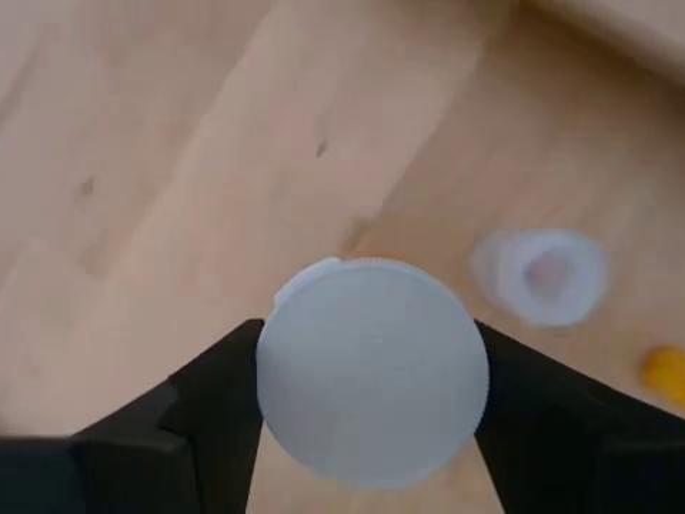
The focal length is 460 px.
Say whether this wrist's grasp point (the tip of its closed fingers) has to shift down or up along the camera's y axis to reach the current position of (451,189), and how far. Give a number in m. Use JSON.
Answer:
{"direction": "up", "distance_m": 0.051}

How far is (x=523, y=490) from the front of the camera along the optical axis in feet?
0.252

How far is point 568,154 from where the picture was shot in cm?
21.2

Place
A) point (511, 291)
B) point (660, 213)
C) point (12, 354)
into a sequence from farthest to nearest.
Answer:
point (12, 354)
point (660, 213)
point (511, 291)

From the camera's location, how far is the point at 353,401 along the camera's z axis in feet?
0.281

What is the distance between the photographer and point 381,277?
0.281 feet

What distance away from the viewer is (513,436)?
0.080m

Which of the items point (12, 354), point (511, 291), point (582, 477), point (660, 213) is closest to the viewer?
point (582, 477)

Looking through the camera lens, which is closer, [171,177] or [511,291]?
[511,291]

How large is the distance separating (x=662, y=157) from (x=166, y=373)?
9.93 inches

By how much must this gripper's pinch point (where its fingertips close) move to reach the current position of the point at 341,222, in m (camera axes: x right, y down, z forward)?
(-0.005, -0.037, 0.109)

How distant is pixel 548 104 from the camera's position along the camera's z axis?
0.693 feet

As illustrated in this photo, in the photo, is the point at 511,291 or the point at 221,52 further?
the point at 221,52

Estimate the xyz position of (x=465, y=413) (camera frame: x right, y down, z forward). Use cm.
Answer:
(2.2, 2.9, 8.5)

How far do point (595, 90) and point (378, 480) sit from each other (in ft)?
0.654

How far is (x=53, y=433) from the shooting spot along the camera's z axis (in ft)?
0.766

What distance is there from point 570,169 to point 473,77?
0.196ft

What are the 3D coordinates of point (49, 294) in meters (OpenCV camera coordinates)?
(-0.152, 0.020, 0.230)

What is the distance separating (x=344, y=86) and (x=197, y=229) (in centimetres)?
9.8

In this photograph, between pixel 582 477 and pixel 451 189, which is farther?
pixel 451 189

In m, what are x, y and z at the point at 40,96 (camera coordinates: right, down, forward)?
(-0.153, -0.081, 0.225)

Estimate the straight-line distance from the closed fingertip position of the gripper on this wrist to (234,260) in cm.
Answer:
12.8

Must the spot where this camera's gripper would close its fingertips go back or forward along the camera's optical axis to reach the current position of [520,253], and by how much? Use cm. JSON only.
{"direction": "forward", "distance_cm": 4.9}

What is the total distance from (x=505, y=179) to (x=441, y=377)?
15.2cm

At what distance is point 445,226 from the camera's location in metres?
0.217

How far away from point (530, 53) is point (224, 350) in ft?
0.645

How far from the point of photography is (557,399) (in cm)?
6.8
